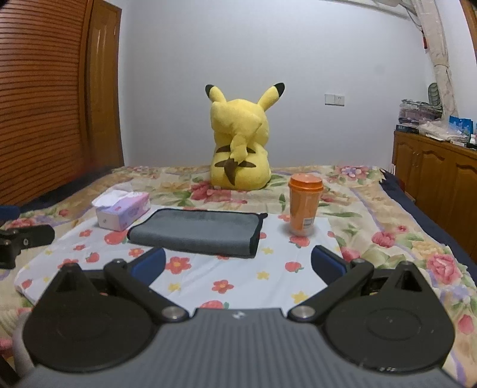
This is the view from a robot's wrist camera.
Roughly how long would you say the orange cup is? 14.3 cm.
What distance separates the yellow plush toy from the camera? 79.7 cm.
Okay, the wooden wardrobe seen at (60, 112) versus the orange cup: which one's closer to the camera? The orange cup.
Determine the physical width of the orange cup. 6.4 cm.
